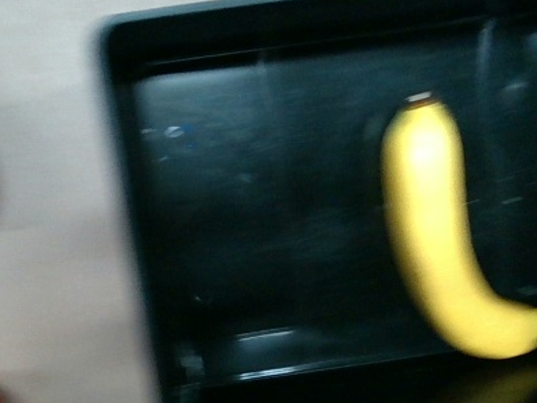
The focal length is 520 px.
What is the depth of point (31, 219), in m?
0.34
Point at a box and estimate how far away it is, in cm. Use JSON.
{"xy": [255, 104], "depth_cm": 32.5}
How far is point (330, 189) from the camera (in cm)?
34.0
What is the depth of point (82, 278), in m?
0.35
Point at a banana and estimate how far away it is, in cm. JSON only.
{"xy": [485, 325], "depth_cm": 32.8}
